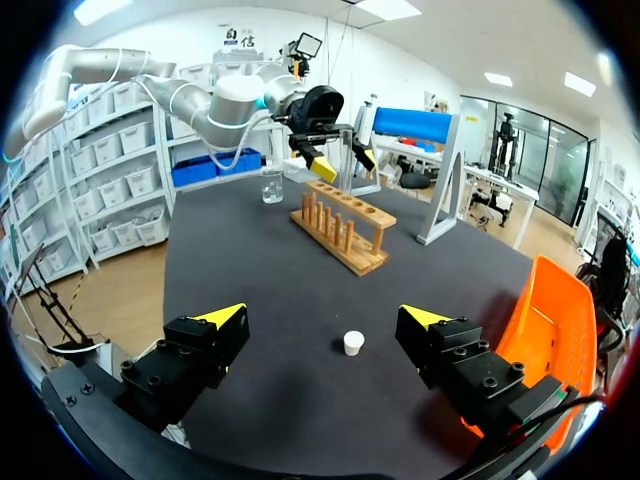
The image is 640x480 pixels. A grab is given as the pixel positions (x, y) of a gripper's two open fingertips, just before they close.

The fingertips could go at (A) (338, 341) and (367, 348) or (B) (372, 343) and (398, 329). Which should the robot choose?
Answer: A

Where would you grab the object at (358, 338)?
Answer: [[333, 343], [370, 350]]

